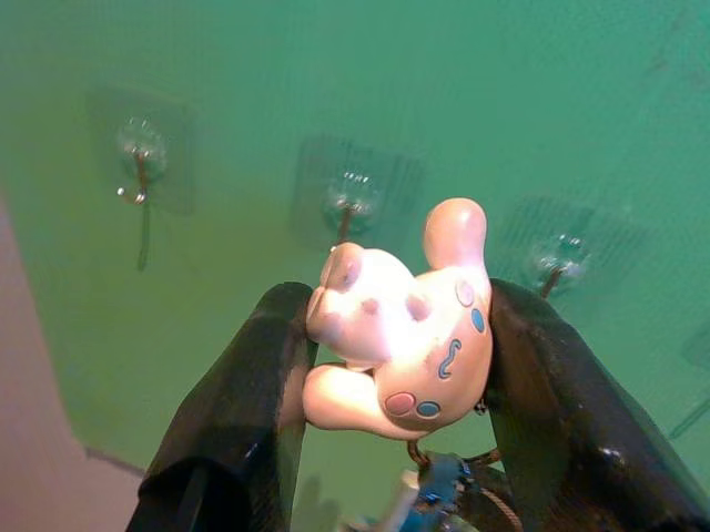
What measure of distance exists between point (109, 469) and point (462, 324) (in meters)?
0.496

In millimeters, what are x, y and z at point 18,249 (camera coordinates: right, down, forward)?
(-214, -9, 282)

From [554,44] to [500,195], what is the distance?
0.190 feet

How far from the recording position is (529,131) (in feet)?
0.563

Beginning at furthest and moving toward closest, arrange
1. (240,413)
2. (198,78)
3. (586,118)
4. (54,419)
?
(54,419) → (198,78) → (586,118) → (240,413)

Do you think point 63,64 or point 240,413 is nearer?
point 240,413

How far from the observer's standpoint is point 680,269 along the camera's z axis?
186 millimetres

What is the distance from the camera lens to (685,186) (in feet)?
0.553

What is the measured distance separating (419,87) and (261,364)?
0.452ft

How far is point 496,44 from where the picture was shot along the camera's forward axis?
159 mm

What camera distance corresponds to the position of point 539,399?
0.068 metres

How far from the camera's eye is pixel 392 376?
0.265 feet

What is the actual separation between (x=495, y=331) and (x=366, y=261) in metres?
0.029

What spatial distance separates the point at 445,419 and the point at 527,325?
0.023m

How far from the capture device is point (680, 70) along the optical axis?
0.150 meters

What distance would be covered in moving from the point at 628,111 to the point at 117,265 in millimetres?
266

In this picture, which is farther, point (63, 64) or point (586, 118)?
point (63, 64)

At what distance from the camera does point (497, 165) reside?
181 millimetres

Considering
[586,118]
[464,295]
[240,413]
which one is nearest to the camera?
[240,413]

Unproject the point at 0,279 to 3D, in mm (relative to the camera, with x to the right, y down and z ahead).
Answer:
(-245, 11, 308)

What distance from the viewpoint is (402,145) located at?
18.7 centimetres

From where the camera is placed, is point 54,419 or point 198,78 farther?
point 54,419

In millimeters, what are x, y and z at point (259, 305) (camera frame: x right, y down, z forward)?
(-20, 8, 90)
